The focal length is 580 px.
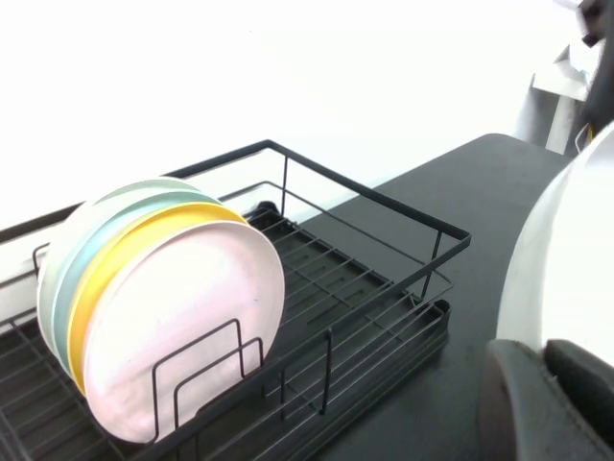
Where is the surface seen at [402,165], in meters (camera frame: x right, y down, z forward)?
(0.176, -0.128, 1.029)

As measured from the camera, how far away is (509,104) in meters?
1.220

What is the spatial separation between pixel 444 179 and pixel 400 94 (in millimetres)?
157

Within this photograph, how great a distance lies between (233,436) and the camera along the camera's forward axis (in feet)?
1.631

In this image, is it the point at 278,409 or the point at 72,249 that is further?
the point at 72,249

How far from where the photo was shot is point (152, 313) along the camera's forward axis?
0.462 meters

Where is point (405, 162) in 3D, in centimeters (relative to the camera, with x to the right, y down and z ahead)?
(18.2, -13.4, 103.1)

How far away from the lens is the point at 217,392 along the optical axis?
0.515m

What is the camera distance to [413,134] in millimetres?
1017

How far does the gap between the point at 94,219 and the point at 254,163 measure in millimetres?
340

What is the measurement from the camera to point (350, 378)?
1.840 ft

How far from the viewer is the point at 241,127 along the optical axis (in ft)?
2.451

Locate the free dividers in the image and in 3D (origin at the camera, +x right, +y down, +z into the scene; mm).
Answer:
(206,369), at (-83, 113, 497)

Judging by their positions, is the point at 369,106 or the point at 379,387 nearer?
the point at 379,387

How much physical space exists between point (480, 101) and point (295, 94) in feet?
1.647

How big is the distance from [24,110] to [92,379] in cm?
27.7

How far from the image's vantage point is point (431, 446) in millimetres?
495

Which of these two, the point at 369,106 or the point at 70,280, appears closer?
the point at 70,280
